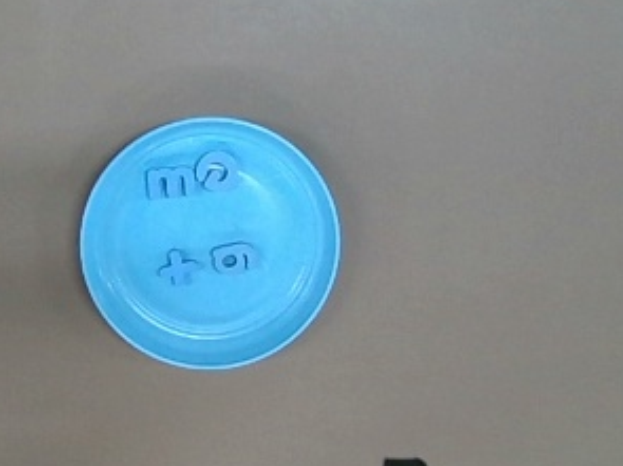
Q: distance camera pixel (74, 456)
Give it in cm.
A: 66.5 cm
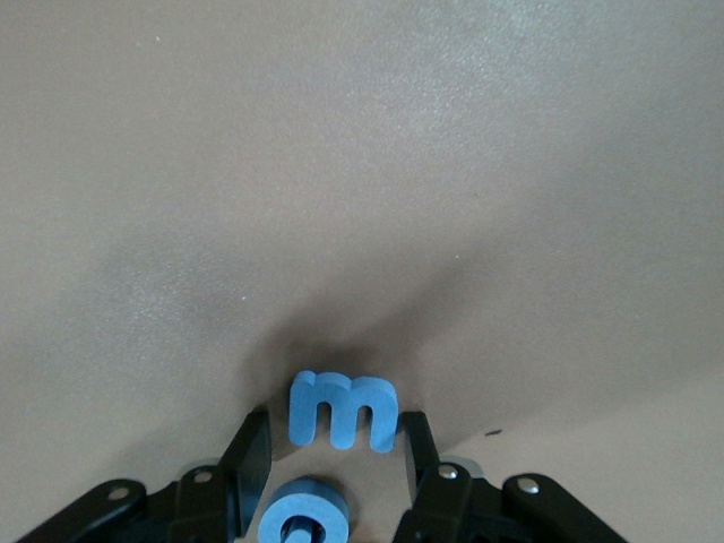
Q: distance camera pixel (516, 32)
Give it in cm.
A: 13.0 cm
